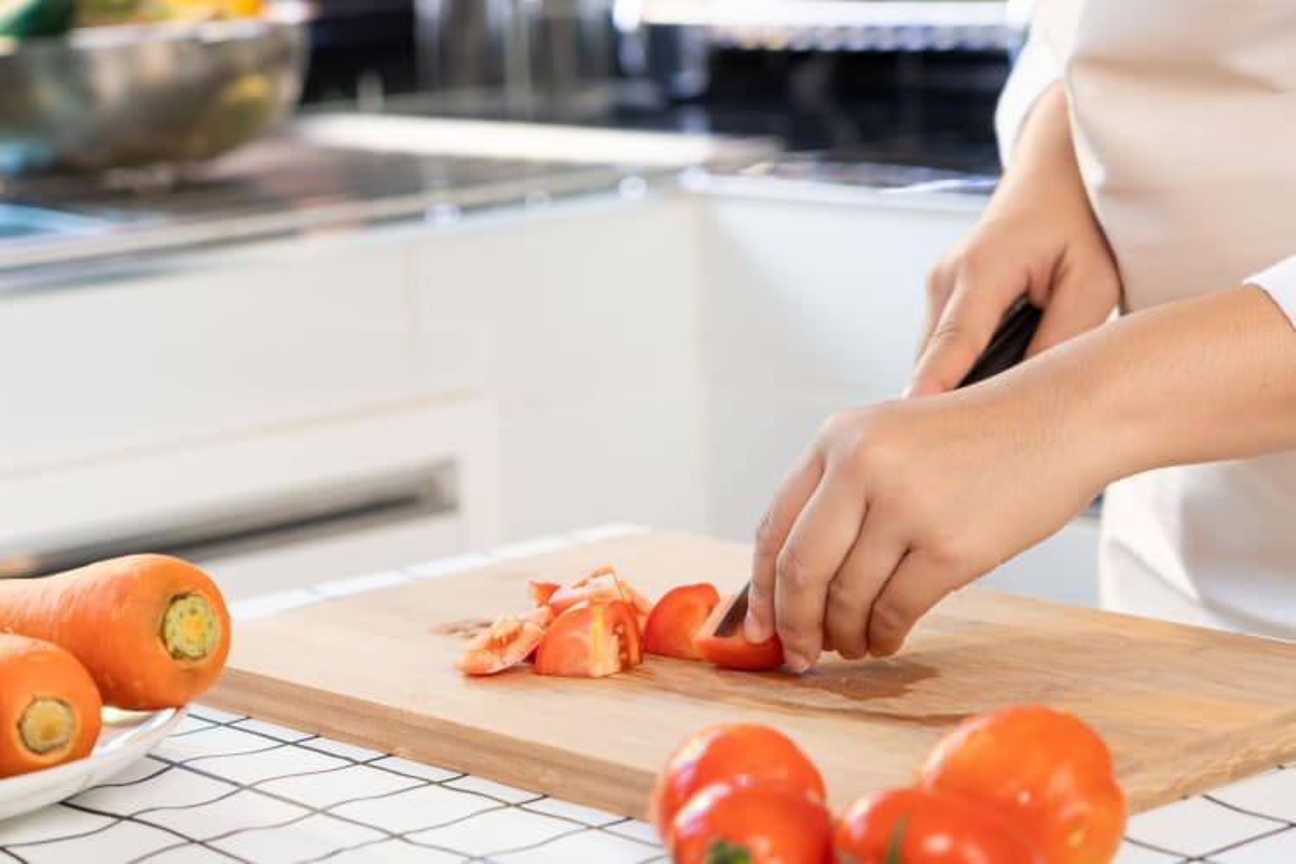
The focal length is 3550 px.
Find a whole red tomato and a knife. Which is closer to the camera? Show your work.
Whole red tomato: at (730, 766), depth ~ 131.6 cm
Knife: at (980, 370), depth ~ 176.1 cm
Comparison: 131.6 < 176.1
Answer: whole red tomato
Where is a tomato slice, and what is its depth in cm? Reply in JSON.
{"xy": [590, 641], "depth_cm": 158.8}
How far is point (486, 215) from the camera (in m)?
2.573
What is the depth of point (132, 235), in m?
2.378
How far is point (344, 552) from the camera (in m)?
2.500
